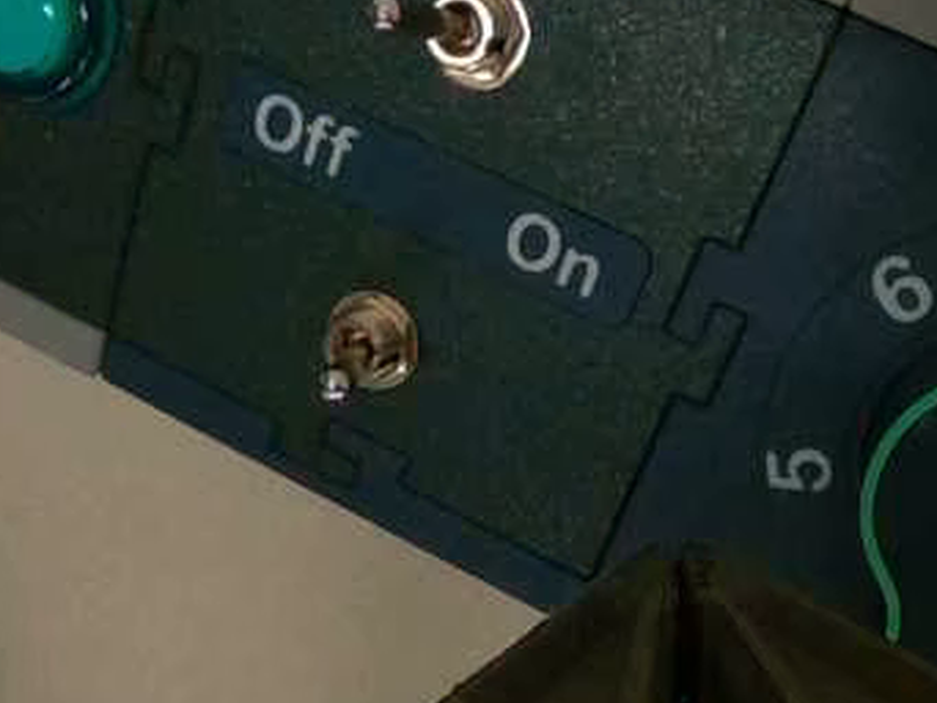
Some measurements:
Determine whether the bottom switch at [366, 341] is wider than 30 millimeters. No.
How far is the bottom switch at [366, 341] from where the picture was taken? Approximately 19.5 centimeters.
